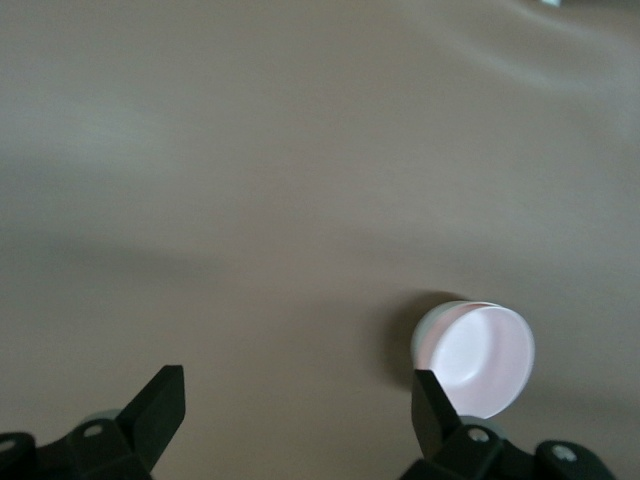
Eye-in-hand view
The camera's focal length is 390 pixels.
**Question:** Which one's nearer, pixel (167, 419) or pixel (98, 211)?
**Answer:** pixel (167, 419)

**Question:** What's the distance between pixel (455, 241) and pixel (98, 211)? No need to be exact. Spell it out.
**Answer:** thirty-six centimetres

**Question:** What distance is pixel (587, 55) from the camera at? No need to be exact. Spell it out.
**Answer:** forty centimetres

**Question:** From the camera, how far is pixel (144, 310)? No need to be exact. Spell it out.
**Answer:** thirty-nine centimetres

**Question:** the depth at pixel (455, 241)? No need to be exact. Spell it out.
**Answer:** forty-one centimetres

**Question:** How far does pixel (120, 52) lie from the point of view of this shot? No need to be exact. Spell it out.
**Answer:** thirty-six centimetres

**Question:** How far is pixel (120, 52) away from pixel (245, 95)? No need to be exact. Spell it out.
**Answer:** twelve centimetres

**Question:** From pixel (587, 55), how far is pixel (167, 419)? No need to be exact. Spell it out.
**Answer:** fifty centimetres

